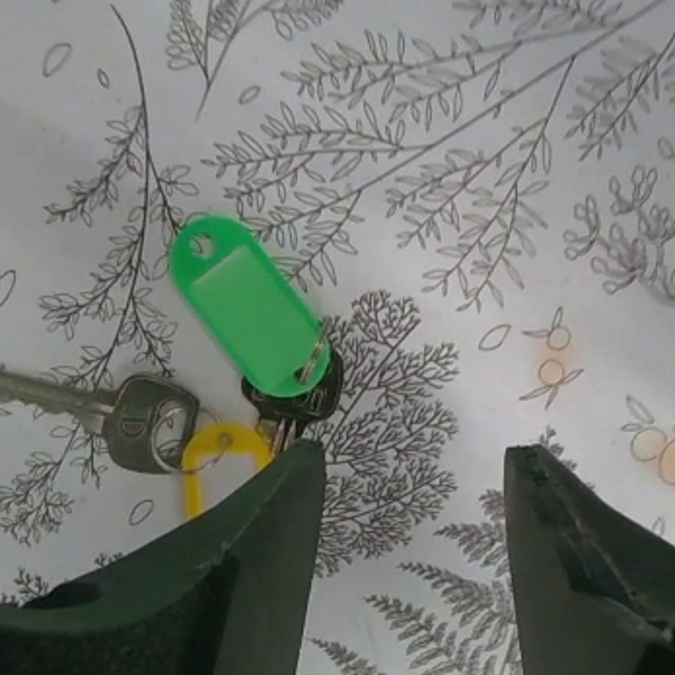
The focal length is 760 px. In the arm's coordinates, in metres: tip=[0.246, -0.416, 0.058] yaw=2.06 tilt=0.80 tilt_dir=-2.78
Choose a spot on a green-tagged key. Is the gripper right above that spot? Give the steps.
Green-tagged key: pixel (222, 271)
Where the gripper would land: (389, 422)
Error right in the picture ≈ -0.040 m
Error up in the picture ≈ 0.038 m
Picture right, in the arm's axes = (cos(yaw), sin(yaw)) = (cos(2.06), sin(2.06)) = (-0.470, 0.883)
Picture up, in the arm's axes = (-sin(yaw), cos(yaw)) = (-0.883, -0.470)
Move = error right × picture right + error up × picture up = -0.040 × (-0.470, 0.883) + 0.038 × (-0.883, -0.470) = (-0.015, -0.053) m
New position = tip + move = (0.246, -0.416) + (-0.015, -0.053) = (0.231, -0.469) m
Distance to move = √((-0.015)² + (-0.053)²) = 0.055 m
Lined up (within 0.02 m)? 0.055 ≥ 0.02, so no
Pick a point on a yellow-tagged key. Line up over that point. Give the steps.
Yellow-tagged key: pixel (226, 440)
Where the gripper would land: (389, 422)
Error right in the picture ≈ -0.040 m
Error up in the picture ≈ -0.003 m
Picture right, in the arm's axes = (cos(yaw), sin(yaw)) = (cos(2.06), sin(2.06)) = (-0.470, 0.883)
Picture up, in the arm's axes = (-sin(yaw), cos(yaw)) = (-0.883, -0.470)
Move = error right × picture right + error up × picture up = -0.040 × (-0.470, 0.883) + (-0.003) × (-0.883, -0.470) = (0.021, -0.034) m
New position = tip + move = (0.246, -0.416) + (0.021, -0.034) = (0.267, -0.450) m
Distance to move = √(0.021² + (-0.034)²) = 0.040 m
Already lined up (within 0.02 m)? 0.040 ≥ 0.02, so no
